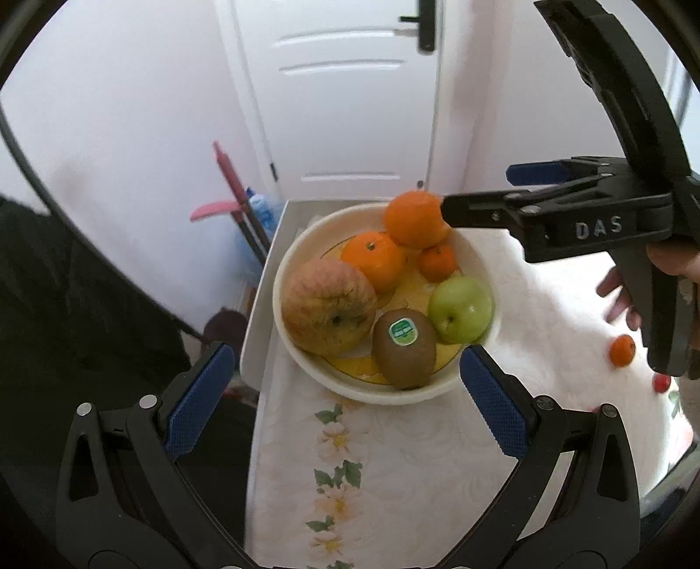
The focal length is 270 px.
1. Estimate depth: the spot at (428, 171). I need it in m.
1.177 m.
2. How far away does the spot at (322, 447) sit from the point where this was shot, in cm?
I'd say 17.2 cm.
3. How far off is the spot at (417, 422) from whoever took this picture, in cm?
I'd estimate 18.2 cm.
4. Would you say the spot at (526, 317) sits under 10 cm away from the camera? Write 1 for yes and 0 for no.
0
